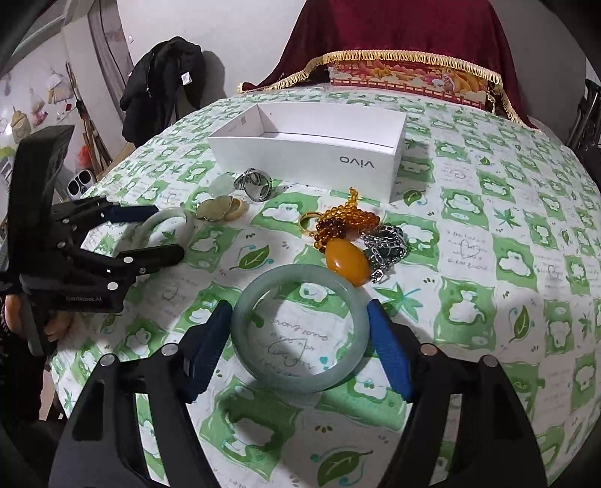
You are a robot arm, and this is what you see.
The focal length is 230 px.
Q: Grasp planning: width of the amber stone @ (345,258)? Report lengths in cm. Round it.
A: Roughly 2cm.
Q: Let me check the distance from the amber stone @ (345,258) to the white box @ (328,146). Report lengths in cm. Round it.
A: That's roughly 9cm.
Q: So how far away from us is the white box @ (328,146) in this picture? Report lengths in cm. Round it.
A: 16cm.
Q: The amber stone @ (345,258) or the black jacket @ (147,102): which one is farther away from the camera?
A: The black jacket is farther.
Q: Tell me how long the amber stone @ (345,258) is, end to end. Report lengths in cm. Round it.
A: About 3cm.
